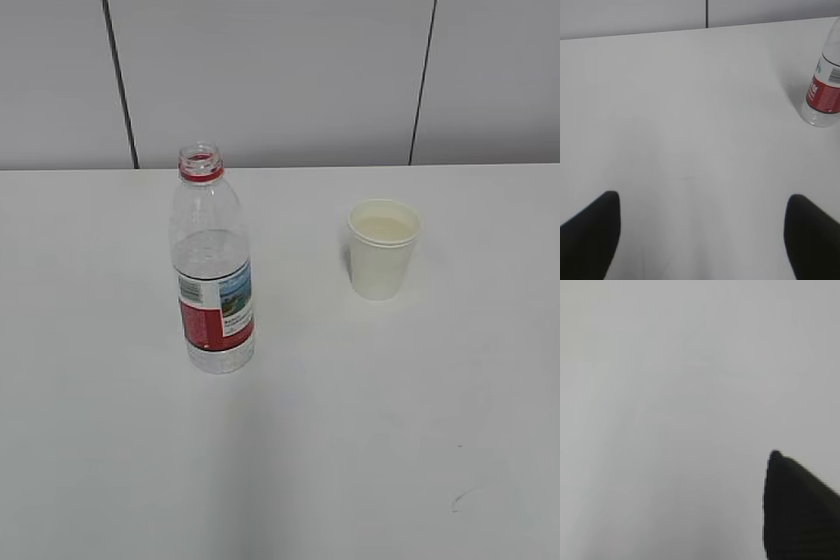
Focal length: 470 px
The scene depth at the surface at (606,547) is 32.5 centimeters.
The scene depth at the surface at (680,540) is 33.9 centimeters.
The scene depth at the surface at (695,353) is 43.6 centimeters.
The scene depth at the surface at (655,406) is 39.5 centimeters.
The scene depth at the surface at (594,523) is 33.2 centimeters.
